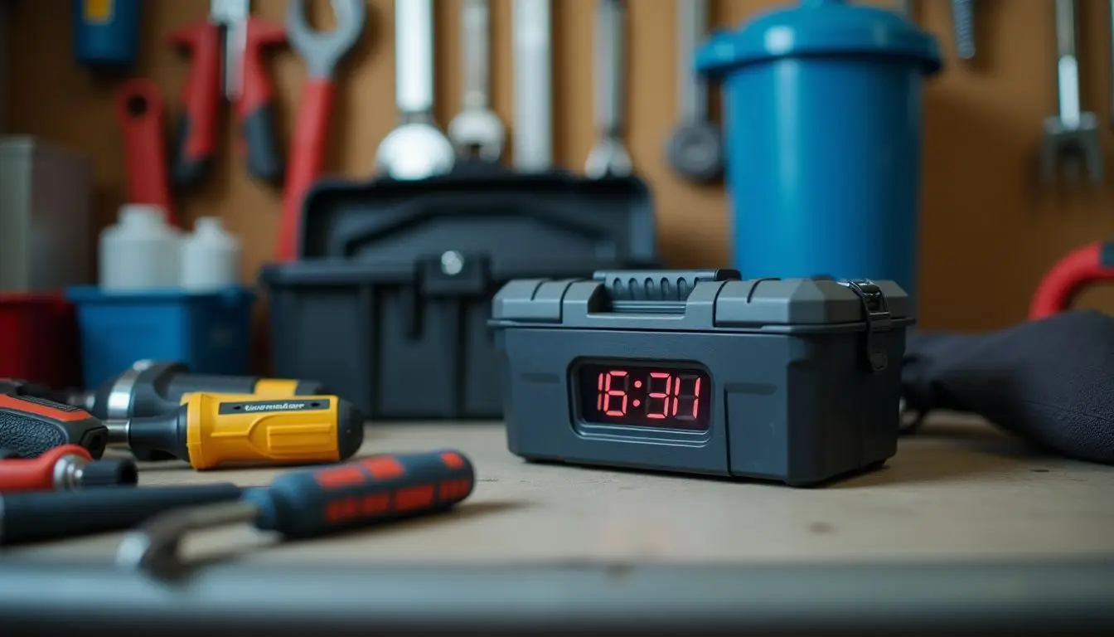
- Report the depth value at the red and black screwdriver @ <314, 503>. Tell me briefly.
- Approximately 0.77 m.
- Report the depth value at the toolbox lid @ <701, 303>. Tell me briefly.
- Approximately 0.88 m.
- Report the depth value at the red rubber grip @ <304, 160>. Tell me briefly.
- Approximately 1.37 m.
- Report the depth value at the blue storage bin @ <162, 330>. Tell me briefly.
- Approximately 1.22 m.
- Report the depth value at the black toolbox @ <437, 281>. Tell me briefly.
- Approximately 1.19 m.
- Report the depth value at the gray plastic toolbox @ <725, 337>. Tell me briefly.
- Approximately 0.88 m.
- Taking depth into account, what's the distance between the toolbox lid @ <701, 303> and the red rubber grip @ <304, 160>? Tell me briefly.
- Straight line: 0.60 m.
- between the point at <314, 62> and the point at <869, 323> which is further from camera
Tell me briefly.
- My answer is the point at <314, 62>.
